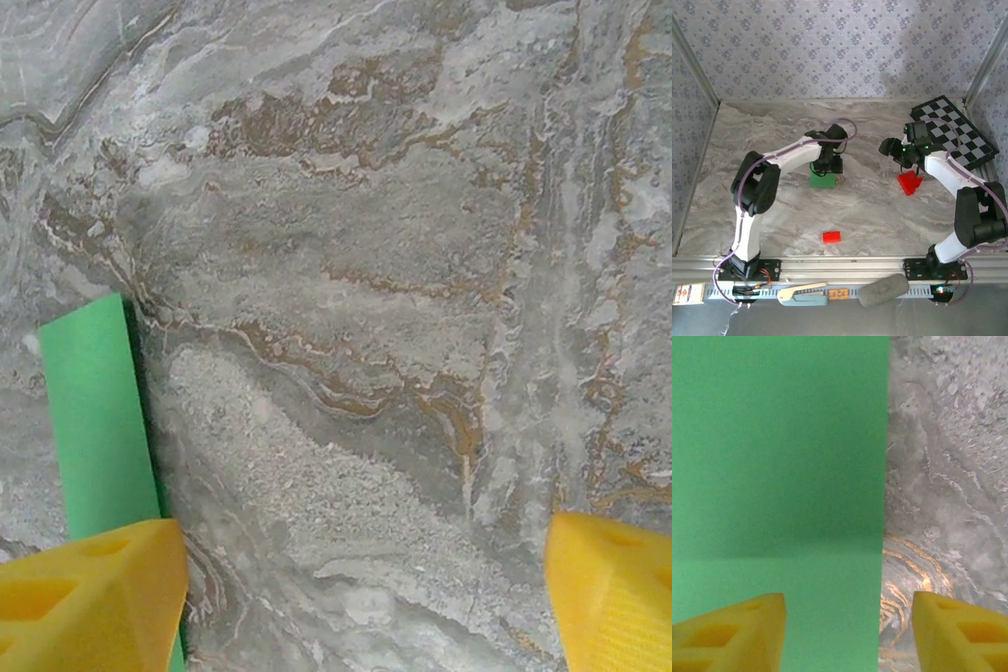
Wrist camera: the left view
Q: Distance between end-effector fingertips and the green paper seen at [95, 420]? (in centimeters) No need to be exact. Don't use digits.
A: Twenty-six centimetres
